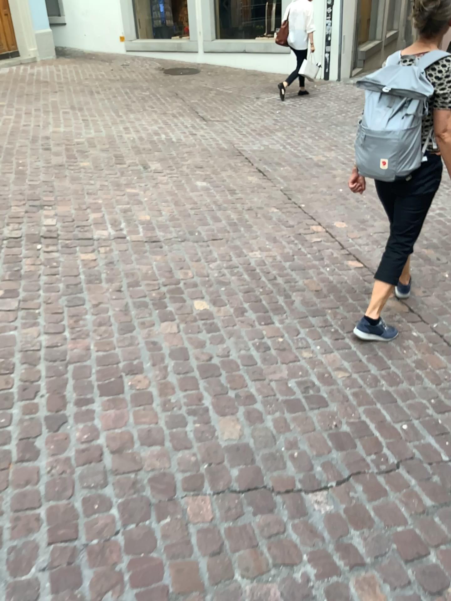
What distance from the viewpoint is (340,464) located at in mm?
1854

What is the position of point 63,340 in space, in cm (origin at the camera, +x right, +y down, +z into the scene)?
(-75, 22, 235)

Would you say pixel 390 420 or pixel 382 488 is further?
pixel 390 420

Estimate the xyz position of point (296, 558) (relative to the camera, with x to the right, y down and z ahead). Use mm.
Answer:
(217, 804, 1524)

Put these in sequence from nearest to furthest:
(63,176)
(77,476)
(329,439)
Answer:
(77,476) → (329,439) → (63,176)

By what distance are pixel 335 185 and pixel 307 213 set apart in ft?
2.65

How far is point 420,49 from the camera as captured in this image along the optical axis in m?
2.23

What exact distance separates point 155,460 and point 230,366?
63 cm

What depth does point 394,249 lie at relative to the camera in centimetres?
245

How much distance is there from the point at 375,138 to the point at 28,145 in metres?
3.87

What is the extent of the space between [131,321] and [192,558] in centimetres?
127

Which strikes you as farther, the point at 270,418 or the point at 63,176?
the point at 63,176

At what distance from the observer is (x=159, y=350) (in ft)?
7.71

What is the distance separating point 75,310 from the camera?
2564 mm

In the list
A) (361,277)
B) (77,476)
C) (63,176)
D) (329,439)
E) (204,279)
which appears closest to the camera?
(77,476)

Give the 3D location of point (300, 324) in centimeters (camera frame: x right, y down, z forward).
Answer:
(40, 16, 263)

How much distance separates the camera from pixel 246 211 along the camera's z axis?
3.90m

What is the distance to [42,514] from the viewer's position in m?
1.57

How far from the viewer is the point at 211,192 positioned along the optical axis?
418 cm

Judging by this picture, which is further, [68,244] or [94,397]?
[68,244]

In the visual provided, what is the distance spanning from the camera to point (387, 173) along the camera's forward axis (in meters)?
2.26

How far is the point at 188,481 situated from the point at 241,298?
4.15 ft

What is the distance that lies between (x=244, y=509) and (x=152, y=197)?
2.84 meters
